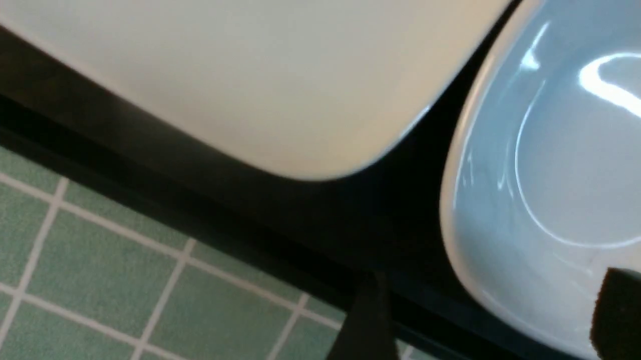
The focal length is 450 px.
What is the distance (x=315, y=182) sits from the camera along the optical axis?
16.5 cm

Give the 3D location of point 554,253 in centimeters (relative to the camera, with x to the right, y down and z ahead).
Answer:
(8.6, 2.5, 17.4)

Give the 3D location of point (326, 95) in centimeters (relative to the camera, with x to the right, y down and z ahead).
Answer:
(-0.1, -3.1, 15.1)

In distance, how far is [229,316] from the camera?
176 millimetres

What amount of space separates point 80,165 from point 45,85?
2.8 centimetres

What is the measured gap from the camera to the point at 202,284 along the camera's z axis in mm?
173

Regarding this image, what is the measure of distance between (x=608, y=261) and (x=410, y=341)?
83 millimetres

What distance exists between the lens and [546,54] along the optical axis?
0.149m

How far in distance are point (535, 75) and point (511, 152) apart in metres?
0.027

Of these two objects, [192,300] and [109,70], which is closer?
[109,70]

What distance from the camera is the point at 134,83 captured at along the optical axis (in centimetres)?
14.2

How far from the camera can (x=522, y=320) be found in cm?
15.7

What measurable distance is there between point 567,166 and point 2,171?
0.202 m

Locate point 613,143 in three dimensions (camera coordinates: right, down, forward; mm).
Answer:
(104, -17, 168)

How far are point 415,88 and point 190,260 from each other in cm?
10.2

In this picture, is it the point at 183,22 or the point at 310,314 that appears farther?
the point at 310,314

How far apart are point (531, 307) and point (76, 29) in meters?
0.177

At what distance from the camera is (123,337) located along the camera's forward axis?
17.5 cm

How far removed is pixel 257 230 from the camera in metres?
0.165

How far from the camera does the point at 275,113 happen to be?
14.9 cm
